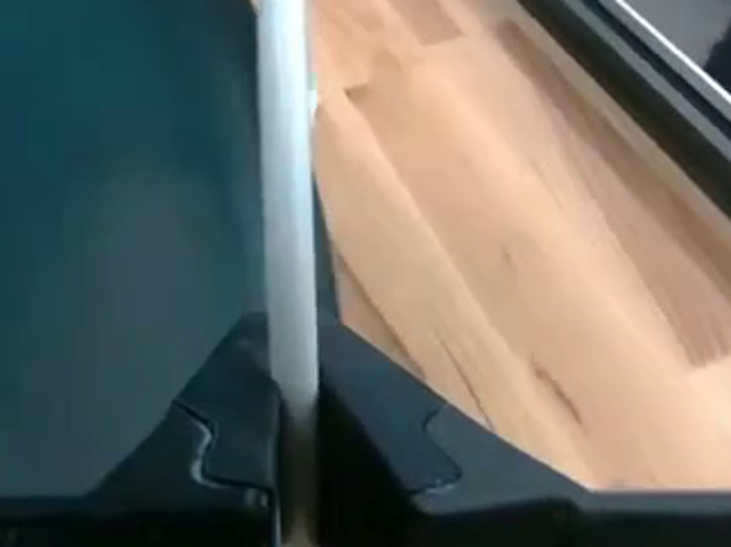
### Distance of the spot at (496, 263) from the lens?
The camera is 258 mm from the spot at (496, 263).

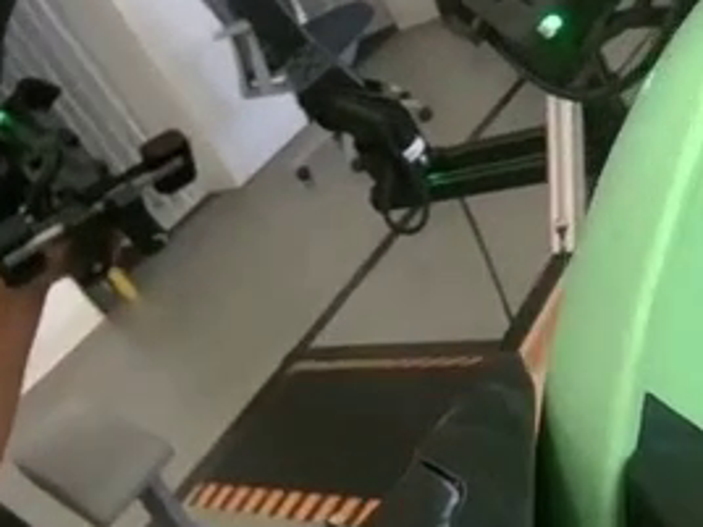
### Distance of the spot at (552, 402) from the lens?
The camera is 85 mm from the spot at (552, 402).

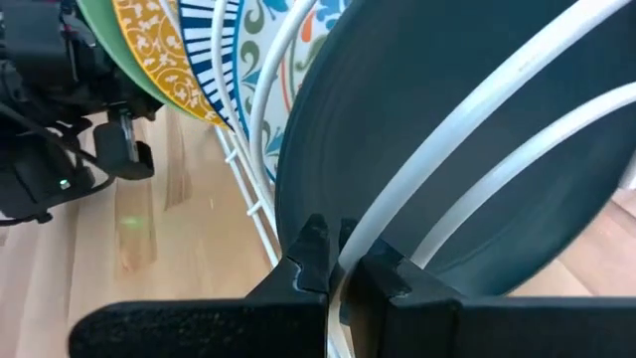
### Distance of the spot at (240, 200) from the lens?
The camera is 277 mm from the spot at (240, 200).

